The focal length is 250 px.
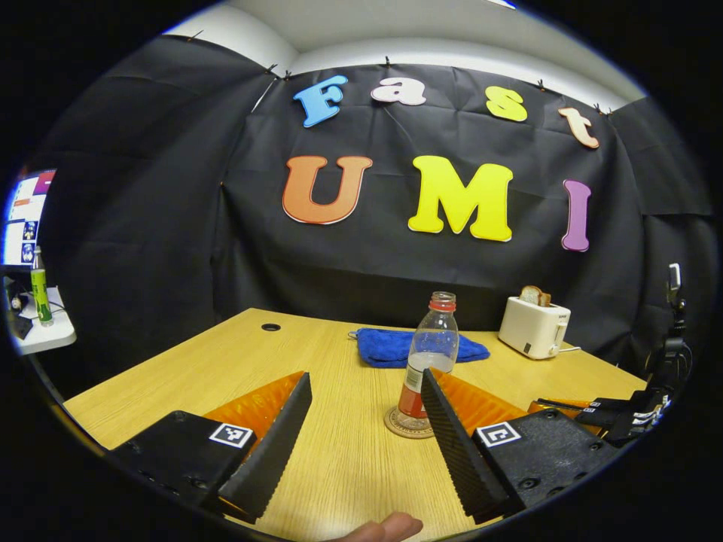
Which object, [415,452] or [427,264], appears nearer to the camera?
[415,452]

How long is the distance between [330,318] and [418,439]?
0.536m

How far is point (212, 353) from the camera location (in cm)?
37.9

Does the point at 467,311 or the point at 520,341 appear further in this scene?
the point at 467,311

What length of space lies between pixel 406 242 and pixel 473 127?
0.580 metres

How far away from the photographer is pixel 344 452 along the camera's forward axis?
7.91 inches

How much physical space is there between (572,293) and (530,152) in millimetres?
617

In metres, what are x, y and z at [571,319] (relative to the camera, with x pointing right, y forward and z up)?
(0.703, 0.551, -0.184)

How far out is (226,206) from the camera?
2.294 feet

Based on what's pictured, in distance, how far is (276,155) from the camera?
72.1 centimetres

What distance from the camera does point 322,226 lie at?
71.2cm

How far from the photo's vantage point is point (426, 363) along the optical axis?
23.9cm

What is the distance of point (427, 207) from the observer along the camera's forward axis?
684 millimetres

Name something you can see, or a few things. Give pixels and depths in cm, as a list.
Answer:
- bottle [426, 360]: 23.9 cm

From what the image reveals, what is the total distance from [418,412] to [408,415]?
0.015 meters

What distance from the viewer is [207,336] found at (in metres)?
0.443

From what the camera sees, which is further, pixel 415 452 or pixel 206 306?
pixel 206 306

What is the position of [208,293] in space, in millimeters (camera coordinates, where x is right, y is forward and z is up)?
(-514, 682, -85)
